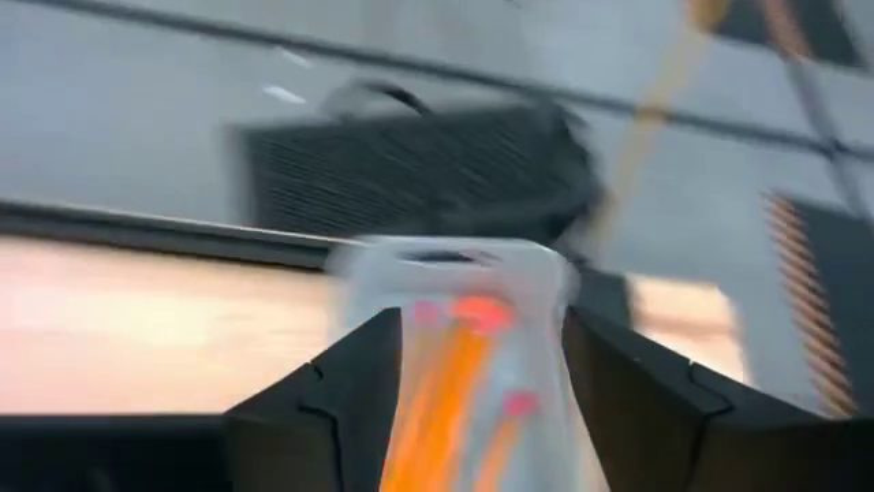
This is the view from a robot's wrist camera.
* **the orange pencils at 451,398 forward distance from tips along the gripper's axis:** 14.1 cm.
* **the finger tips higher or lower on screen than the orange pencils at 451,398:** Higher.
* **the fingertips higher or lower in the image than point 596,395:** Higher.
